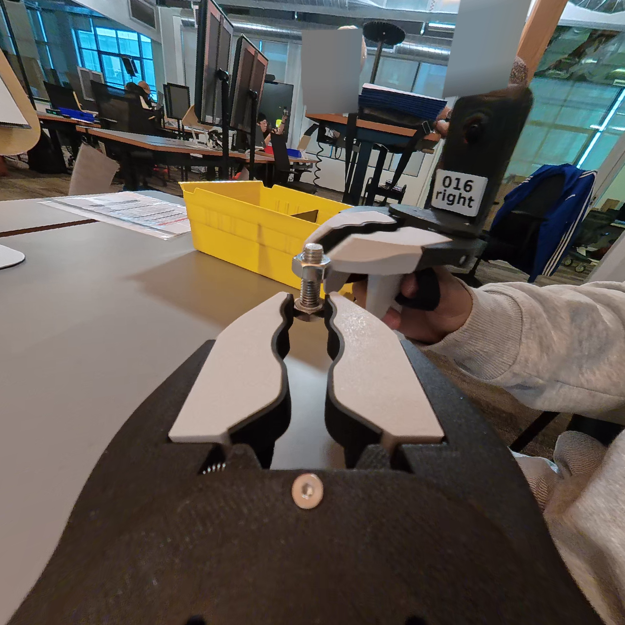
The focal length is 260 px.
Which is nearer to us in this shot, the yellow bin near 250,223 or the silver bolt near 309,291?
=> silver bolt
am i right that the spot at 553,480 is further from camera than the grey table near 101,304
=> No.
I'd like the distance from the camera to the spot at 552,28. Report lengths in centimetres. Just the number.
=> 177.6
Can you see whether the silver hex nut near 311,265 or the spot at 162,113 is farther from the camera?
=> spot at 162,113
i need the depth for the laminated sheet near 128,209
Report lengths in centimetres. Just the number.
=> 56.8
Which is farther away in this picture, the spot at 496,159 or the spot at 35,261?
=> spot at 35,261
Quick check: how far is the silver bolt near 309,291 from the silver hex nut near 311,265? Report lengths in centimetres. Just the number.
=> 1.4
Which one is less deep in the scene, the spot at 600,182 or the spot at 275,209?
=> spot at 275,209
